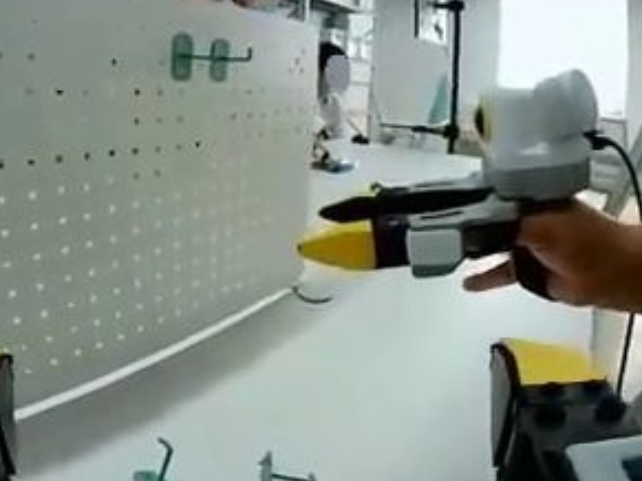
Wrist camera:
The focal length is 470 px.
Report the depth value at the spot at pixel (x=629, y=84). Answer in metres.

around 4.441 m

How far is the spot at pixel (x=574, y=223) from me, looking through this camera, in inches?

around 10.0 in

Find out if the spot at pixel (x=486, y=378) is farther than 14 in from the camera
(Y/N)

Y

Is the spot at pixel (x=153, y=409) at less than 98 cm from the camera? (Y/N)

Y

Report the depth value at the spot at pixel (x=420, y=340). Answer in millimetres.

around 568 mm

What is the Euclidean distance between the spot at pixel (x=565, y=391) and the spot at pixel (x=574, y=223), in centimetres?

around 19.9 cm

